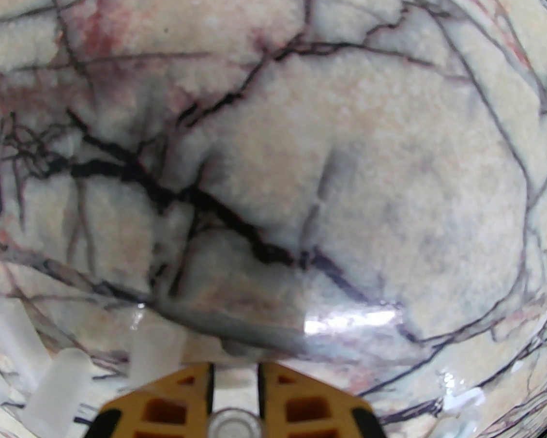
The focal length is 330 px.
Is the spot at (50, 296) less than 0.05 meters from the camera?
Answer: no
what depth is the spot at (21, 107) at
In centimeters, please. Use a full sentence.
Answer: In camera coordinates, the spot at (21, 107) has a depth of 6.7 centimeters.
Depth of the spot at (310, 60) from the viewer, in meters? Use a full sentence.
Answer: The spot at (310, 60) sits 0.076 meters from the camera.
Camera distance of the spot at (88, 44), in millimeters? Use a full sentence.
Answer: The distance between the lens and the spot at (88, 44) is 66 millimeters.
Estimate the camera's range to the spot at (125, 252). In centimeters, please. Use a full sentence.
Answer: From the lens, the spot at (125, 252) is about 8.3 centimeters away.
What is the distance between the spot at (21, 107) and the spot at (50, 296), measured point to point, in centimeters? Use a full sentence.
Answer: Going straight from the spot at (21, 107) to the spot at (50, 296) covers 6.0 centimeters.
